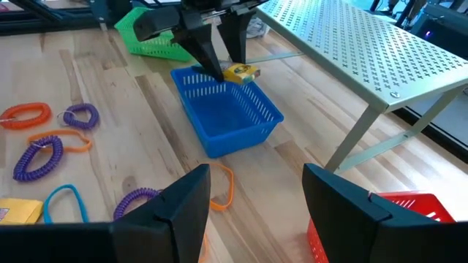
| left-right and up-down from the tool axis to the box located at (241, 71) | Left: 0.008m / up: 0.021m |
| depth reading for the box | 0.296m |
